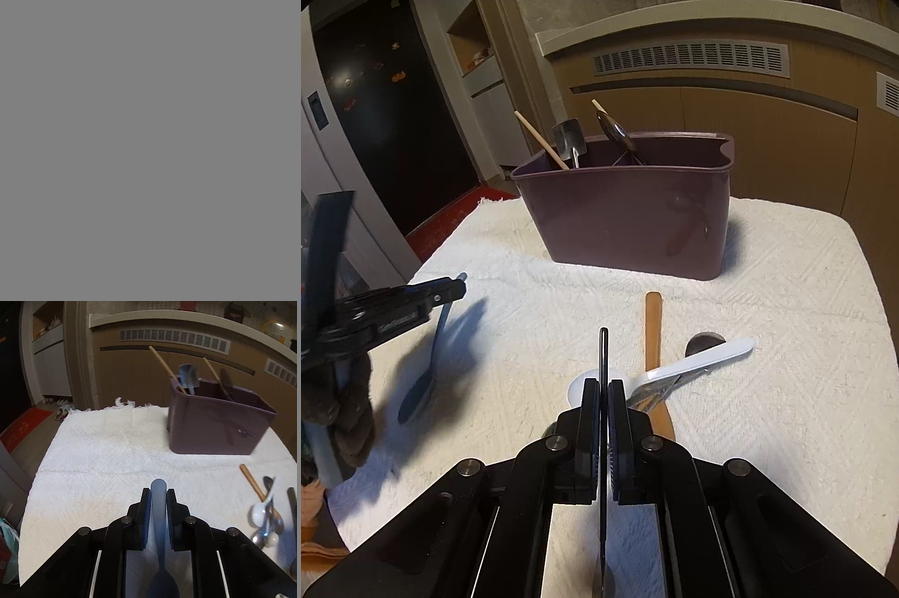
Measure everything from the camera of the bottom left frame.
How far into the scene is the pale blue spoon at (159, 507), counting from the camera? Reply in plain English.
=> Roughly 11.6 cm from the viewpoint.
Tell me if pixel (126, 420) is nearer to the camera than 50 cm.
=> yes
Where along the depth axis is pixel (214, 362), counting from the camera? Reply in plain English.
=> Depth: 52.9 cm.
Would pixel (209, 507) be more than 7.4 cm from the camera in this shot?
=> yes
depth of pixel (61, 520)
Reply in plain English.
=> Looks like 14.4 cm.
